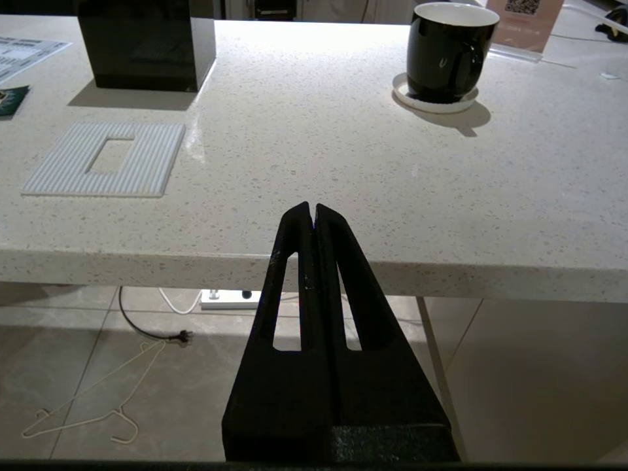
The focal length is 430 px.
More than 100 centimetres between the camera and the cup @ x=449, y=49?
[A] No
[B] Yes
A
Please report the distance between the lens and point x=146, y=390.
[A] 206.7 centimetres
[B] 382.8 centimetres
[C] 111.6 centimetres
C
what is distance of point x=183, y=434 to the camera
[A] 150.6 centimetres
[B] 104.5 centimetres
B
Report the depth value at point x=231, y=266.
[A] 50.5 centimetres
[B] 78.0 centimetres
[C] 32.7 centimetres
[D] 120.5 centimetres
C
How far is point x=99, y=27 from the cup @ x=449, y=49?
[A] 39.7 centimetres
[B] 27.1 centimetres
A
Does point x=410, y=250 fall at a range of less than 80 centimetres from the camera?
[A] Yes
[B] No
A
